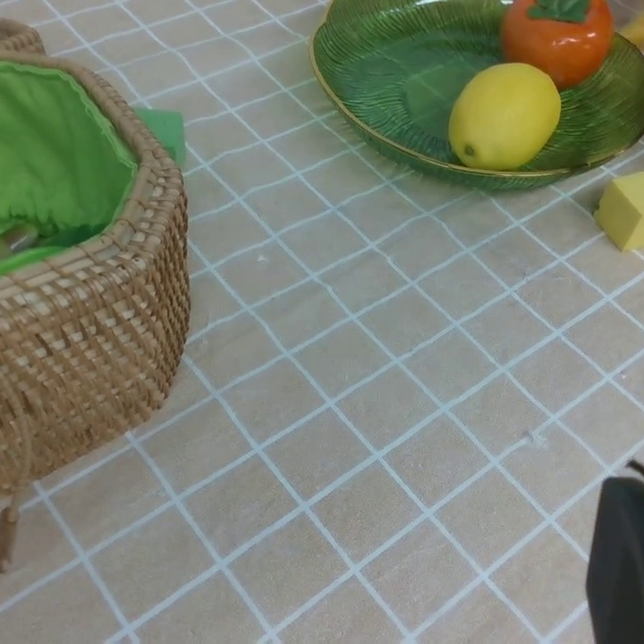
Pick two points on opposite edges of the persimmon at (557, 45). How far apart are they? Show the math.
True size ≈ 7.8 cm
Opposite edges: (502, 45), (609, 45)
Size in pixels = 609 − 502 = 107 px
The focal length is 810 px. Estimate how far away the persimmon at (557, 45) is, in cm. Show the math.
Depth = focal length × true size ÷ size in pixels = 810 × 7.8 ÷ 107 = 59.0 cm
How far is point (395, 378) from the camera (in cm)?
46.1
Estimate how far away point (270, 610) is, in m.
0.370
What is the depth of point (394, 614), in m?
0.375
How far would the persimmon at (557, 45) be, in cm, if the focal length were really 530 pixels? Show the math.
Depth = focal length × true size ÷ size in pixels = 530 × 7.8 ÷ 107 = 38.6 cm
